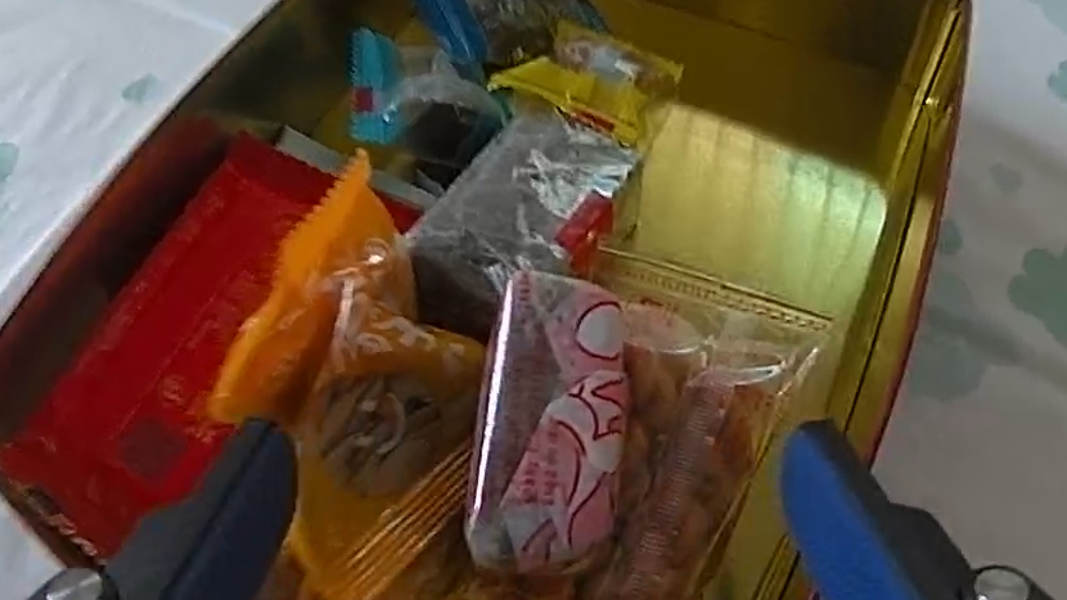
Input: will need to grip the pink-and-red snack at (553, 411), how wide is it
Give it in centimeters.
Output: 2.5
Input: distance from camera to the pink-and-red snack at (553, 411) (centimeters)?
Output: 12.9
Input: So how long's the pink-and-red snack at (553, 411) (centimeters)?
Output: 5.2
